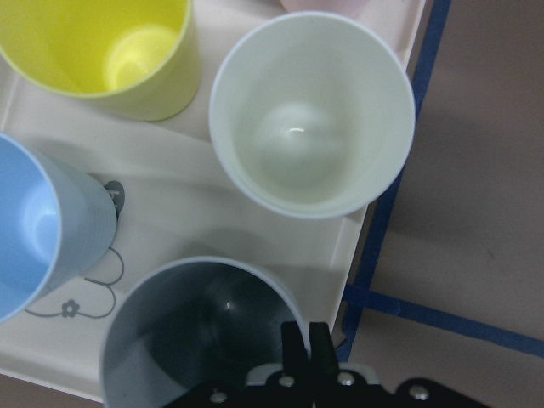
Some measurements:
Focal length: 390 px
**Question:** On which side, left or right, of the fingers is the yellow cup?
**Answer:** Left.

**Question:** Find the depth of the yellow cup. In cm, please.
**Answer:** 22.3 centimeters.

**Question:** Determine, in the wrist camera frame, whether the TCP must shift up or down to point straight at the yellow cup.
**Answer:** Up.

